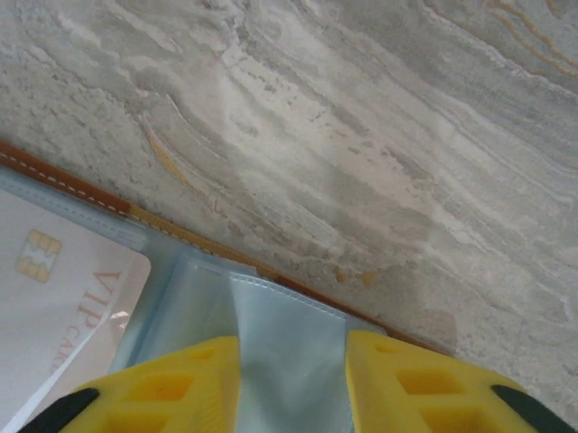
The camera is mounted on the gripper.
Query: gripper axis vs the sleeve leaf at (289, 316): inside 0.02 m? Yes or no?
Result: Yes.
